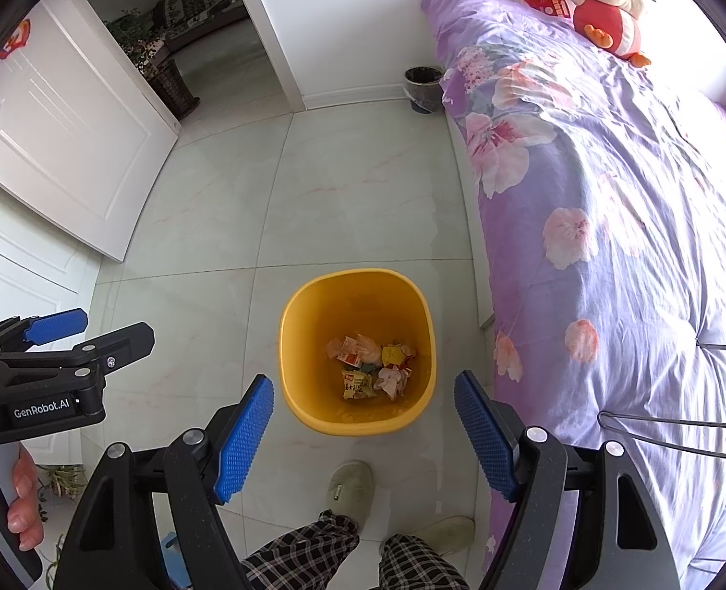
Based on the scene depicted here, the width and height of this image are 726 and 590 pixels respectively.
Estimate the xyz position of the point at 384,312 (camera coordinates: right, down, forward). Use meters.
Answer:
(0.041, 0.032, 0.548)

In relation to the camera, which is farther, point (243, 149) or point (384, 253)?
point (243, 149)

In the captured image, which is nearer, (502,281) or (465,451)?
(502,281)

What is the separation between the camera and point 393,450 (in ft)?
2.17

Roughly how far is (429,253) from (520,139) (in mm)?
485

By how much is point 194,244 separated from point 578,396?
1174mm

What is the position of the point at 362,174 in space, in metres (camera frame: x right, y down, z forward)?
(-0.002, -0.410, 0.943)

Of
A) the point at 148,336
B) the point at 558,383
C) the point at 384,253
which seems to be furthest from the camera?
the point at 384,253

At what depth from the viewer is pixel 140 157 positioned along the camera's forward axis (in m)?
1.05

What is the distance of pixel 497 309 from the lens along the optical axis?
360mm

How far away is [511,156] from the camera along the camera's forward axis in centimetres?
34.8

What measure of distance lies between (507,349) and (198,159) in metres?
1.47

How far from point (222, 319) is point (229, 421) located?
865 mm

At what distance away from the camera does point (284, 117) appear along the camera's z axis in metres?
1.14

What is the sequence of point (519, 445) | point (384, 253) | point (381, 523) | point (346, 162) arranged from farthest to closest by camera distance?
point (346, 162) → point (384, 253) → point (381, 523) → point (519, 445)

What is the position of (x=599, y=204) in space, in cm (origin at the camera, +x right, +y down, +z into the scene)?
(28.9, -11.3, 26.3)

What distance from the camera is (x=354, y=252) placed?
0.85 metres

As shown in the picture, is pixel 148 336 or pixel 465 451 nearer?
pixel 148 336

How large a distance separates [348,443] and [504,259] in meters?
0.58

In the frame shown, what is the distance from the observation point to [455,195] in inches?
33.82

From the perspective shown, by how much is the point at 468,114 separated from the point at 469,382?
50.3cm

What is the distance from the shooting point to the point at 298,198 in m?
0.95

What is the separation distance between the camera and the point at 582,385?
8.90 inches
